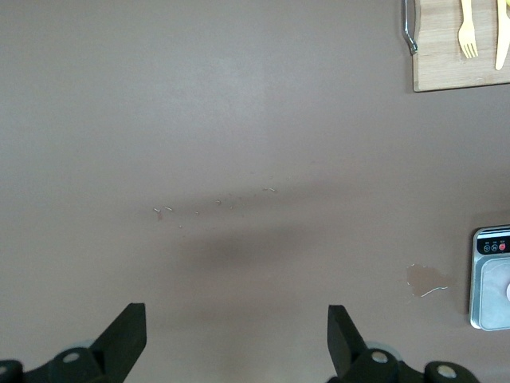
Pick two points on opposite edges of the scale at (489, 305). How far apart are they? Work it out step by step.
Physical size: about 19.8 cm
Opposite edges: (490, 227), (490, 330)
Size in the image = 330 - 227 = 103 px
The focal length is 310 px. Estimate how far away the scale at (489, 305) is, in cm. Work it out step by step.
Depth = focal length * physical size / size in the image = 310 * 19.8 / 103 = 59.6 cm
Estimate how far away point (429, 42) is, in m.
0.508
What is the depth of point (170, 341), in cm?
58.7
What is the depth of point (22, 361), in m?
0.575
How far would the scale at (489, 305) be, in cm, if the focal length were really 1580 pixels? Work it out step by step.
Depth = focal length * physical size / size in the image = 1580 * 19.8 / 103 = 303.7 cm
